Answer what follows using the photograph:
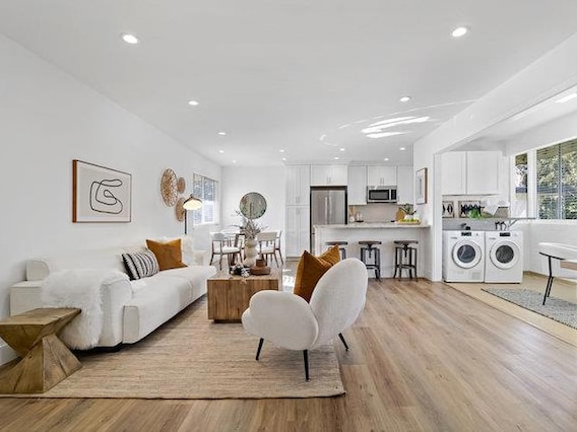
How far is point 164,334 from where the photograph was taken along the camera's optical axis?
3.19 metres

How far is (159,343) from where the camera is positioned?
2953 millimetres

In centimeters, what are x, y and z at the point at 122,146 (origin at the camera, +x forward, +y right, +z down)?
(427, -215, -90)

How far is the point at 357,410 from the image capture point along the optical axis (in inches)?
74.7

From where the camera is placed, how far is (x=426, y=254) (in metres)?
5.93

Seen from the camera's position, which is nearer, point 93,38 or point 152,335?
point 93,38

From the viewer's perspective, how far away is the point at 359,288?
2431 mm

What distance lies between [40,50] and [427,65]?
3.43 m

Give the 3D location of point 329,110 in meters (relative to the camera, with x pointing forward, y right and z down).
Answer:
(4.34, 0.55, -1.41)

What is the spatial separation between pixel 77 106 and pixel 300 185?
5745 mm

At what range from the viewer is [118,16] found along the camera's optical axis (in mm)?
2318

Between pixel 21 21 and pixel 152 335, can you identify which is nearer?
pixel 21 21

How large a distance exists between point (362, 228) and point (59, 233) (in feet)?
14.7

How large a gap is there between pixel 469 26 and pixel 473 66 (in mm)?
774

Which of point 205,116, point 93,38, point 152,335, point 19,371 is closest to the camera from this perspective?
point 19,371

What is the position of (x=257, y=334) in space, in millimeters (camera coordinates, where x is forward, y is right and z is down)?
(2440, -229, 881)

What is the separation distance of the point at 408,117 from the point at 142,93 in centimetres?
353

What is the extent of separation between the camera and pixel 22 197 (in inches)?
109

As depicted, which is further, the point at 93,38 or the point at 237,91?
the point at 237,91

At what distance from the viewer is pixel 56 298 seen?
255 centimetres

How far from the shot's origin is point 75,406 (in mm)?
1993

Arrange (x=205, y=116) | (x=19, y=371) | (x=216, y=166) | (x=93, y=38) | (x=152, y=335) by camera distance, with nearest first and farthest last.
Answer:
(x=19, y=371) → (x=93, y=38) → (x=152, y=335) → (x=205, y=116) → (x=216, y=166)

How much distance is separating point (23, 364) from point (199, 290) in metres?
2.15
